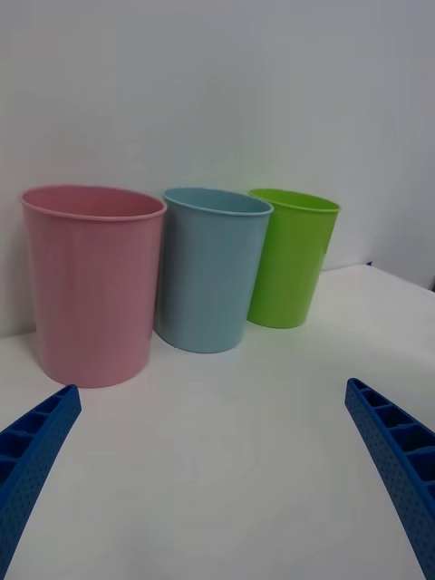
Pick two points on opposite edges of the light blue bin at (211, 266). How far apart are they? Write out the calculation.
Actual size ≈ 26.9 cm
Edge pixels: (201, 353), (219, 190)
Apparent size = √((219 − 201)² + (353 − 190)²) = 164 px
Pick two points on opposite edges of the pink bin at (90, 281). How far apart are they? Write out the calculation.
Actual size ≈ 14.7 cm
Edge pixels: (31, 281), (155, 293)
Apparent size = √((155 − 31)² + (293 − 281)²) = 125 px
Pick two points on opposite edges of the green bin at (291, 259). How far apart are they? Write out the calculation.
Actual size ≈ 26.4 cm
Edge pixels: (292, 327), (294, 192)
Apparent size = √((294 − 292)² + (327 − 192)²) = 135 px
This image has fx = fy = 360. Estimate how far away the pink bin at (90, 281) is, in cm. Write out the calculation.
Depth = focal length × actual size ÷ apparent size = 360 × 14.7 ÷ 125 = 42.3 cm
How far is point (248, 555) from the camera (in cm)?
29.0
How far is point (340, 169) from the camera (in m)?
0.811
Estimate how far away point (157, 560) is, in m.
0.279
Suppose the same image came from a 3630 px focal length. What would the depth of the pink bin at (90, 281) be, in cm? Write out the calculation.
Depth = focal length × actual size ÷ apparent size = 3630 × 14.7 ÷ 125 = 426.9 cm
